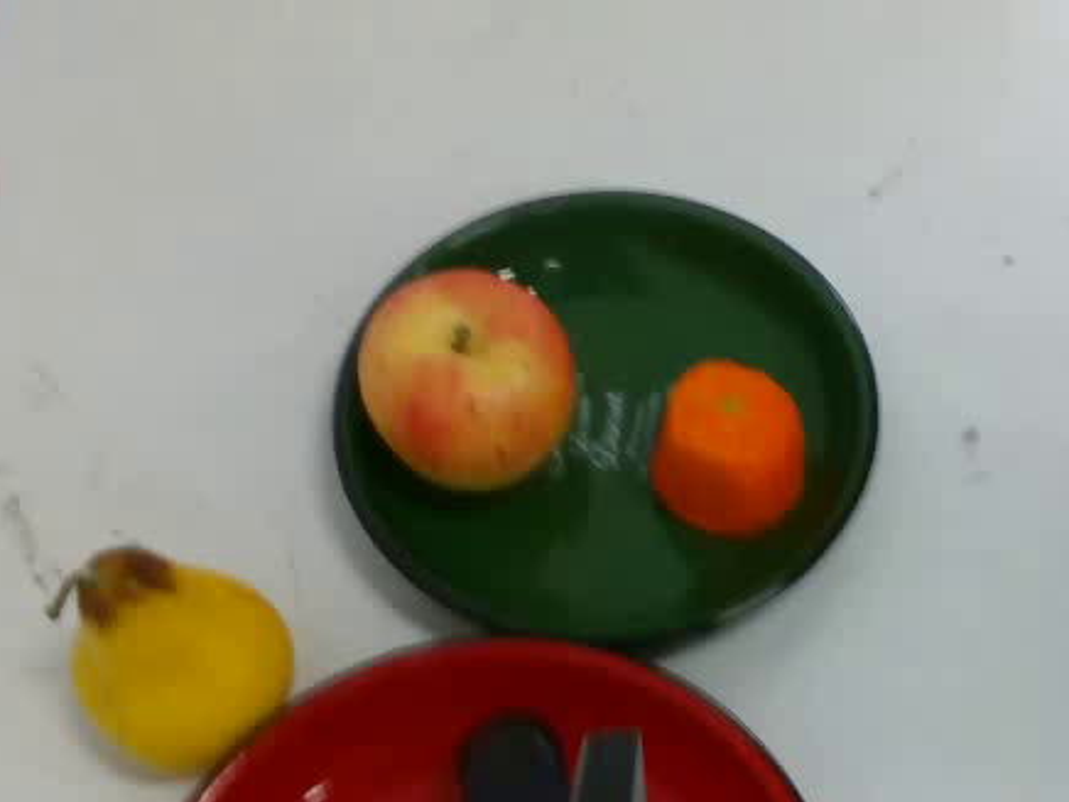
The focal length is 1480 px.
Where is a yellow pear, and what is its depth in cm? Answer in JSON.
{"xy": [182, 656], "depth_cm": 50.8}
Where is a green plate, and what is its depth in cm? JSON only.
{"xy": [663, 283], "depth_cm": 65.7}
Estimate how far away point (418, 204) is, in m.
0.69
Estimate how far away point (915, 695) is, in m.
0.58
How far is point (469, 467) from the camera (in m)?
0.57
